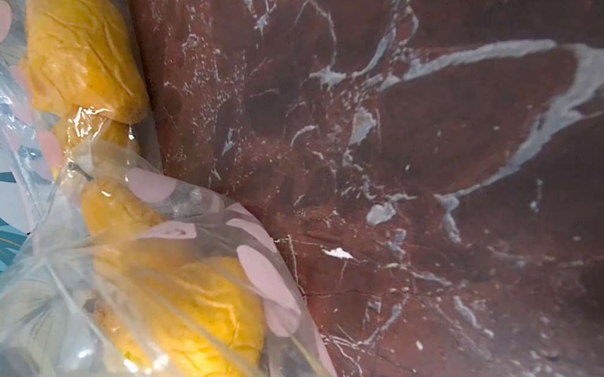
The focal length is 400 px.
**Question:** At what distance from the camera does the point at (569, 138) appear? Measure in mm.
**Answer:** 112 mm

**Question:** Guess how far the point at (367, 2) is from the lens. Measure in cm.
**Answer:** 15.6 cm

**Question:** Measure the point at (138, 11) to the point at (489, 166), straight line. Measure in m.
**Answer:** 0.265 m

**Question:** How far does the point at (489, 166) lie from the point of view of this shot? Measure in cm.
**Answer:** 12.6 cm

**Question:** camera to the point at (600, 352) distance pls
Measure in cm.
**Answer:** 10.6 cm

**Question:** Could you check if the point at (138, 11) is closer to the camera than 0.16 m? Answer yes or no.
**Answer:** no

